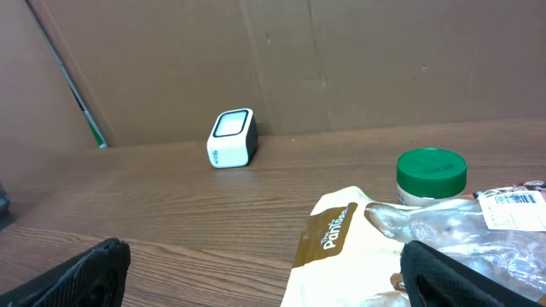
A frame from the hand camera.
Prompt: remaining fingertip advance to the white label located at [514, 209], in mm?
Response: 104 millimeters.

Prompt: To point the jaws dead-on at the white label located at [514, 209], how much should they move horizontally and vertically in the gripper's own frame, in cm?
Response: Right by 18.8 centimeters; down by 5.7 centimeters.

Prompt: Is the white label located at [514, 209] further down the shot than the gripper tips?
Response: No.

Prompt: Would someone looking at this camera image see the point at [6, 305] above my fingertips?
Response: No.

